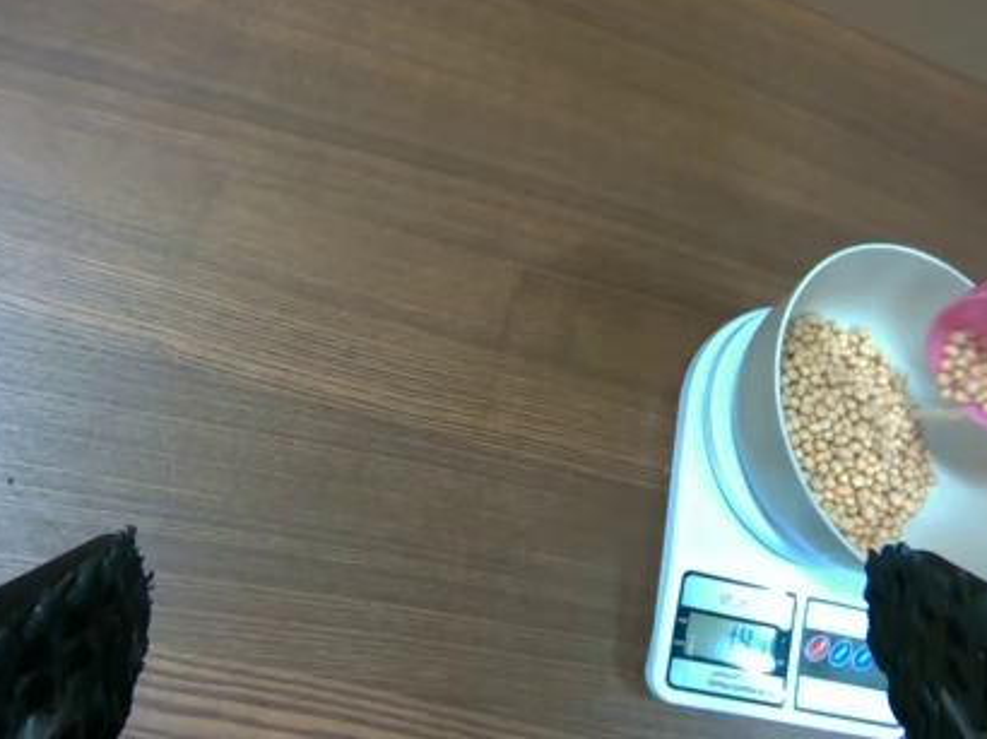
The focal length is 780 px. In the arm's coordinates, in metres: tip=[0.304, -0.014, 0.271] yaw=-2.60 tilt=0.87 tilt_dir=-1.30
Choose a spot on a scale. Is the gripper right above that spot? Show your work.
Scale: pixel (757, 653)
Going straight down, the gripper lands at: (330, 600)
Offset right in the picture ~ 0.208 m
Offset up in the picture ~ -0.023 m
Picture right, in the arm's axes = (cos(yaw), sin(yaw)) = (cos(-2.60), sin(-2.60)) = (-0.857, -0.516)
Picture up, in the arm's axes = (-sin(yaw), cos(yaw)) = (0.516, -0.857)
Move = offset right * picture right + offset up * picture up = 0.208 * (-0.857, -0.516) + (-0.023) * (0.516, -0.857) = (-0.190, -0.088) m
Target = tip + move = (0.304, -0.014) + (-0.190, -0.088) = (0.114, -0.102) m
Distance to move = sqrt((-0.190)**2 + (-0.088)**2) = 0.209 m
Lined up (within 0.02 m)? 0.209 >= 0.02, so no
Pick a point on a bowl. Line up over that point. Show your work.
Bowl: pixel (879, 285)
Going straight down, the gripper lands at: (330, 600)
Offset right in the picture ~ 0.263 m
Offset up in the picture ~ 0.159 m
Picture right, in the arm's axes = (cos(yaw), sin(yaw)) = (cos(-2.60), sin(-2.60)) = (-0.857, -0.516)
Picture up, in the arm's axes = (-sin(yaw), cos(yaw)) = (0.516, -0.857)
Move = offset right * picture right + offset up * picture up = 0.263 * (-0.857, -0.516) + 0.159 * (0.516, -0.857) = (-0.143, -0.272) m
Target = tip + move = (0.304, -0.014) + (-0.143, -0.272) = (0.161, -0.286) m
Distance to move = sqrt((-0.143)**2 + (-0.272)**2) = 0.307 m
Lined up already (within 0.02 m)? 0.307 >= 0.02, so no
